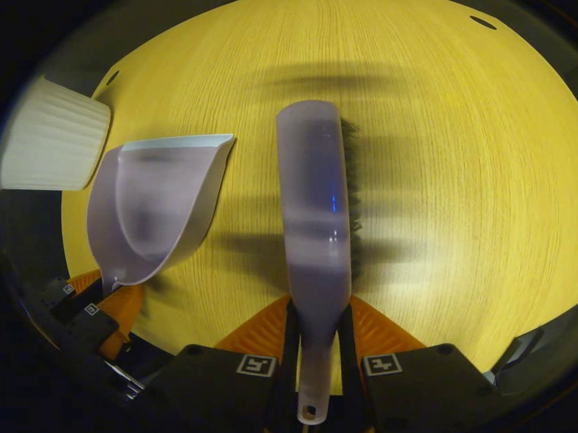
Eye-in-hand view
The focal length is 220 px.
shallower of the surface at <191, 190> and the surface at <288, 210> ... surface at <288, 210>
closer to camera (the surface at <391, 184> vs the surface at <152, 160>) ... surface at <391, 184>
the surface at <399, 171> vs the surface at <271, 246> farther ... surface at <271, 246>
range to the surface at <350, 122> (cm) ... 13.2
3D distance between the surface at <391, 184> and the surface at <271, 246> (cm) ... 9.6
